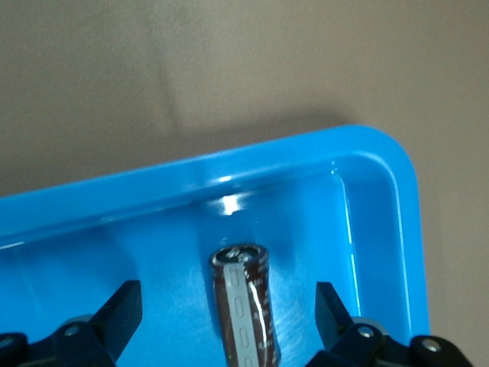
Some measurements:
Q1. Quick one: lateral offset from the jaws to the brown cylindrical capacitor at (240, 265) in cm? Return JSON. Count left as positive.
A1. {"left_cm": -0.7}

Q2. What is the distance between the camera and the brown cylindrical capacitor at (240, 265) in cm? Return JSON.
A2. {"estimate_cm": 13.4}

